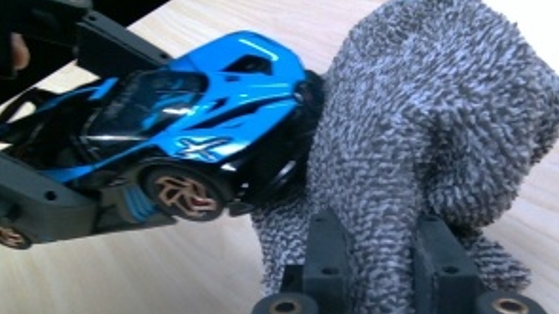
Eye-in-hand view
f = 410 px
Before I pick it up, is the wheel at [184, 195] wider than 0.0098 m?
yes
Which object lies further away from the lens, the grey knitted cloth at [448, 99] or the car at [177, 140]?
the car
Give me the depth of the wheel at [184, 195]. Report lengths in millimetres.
112 mm
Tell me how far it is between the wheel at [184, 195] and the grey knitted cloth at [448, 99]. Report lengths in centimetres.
7.2 cm
